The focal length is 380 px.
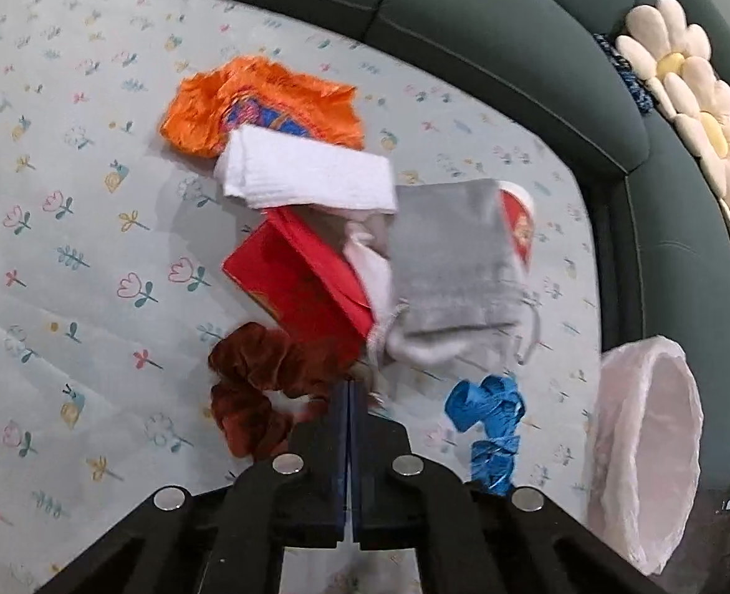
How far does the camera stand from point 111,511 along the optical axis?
14.1 centimetres

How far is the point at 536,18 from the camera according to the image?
2.002 feet

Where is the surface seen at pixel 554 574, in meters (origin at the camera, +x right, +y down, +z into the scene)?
(0.033, 0.047, 0.046)

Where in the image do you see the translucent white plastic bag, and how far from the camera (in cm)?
[648,445], 39.2 cm

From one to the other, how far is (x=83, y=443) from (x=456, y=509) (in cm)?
18.2

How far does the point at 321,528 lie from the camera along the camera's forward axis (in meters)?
0.066

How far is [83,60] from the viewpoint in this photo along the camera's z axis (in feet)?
0.639

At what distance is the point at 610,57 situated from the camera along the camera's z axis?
72.4 centimetres

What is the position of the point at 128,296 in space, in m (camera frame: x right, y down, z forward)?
(-0.126, 0.000, 0.178)

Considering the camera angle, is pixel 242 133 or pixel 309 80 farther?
pixel 309 80

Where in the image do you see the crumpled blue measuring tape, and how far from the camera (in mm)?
[492, 427], 169 mm

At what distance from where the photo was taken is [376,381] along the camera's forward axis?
0.715ft

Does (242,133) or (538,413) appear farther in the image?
(538,413)

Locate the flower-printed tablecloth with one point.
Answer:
(5, 271)

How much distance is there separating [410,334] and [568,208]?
263 mm

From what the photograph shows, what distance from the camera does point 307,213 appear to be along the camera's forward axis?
0.208m

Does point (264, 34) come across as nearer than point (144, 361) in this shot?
No

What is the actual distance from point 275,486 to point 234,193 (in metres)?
0.142

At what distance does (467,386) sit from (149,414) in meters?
0.158

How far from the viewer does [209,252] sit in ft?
0.663

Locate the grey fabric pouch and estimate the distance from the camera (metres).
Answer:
(448, 271), 0.202 metres
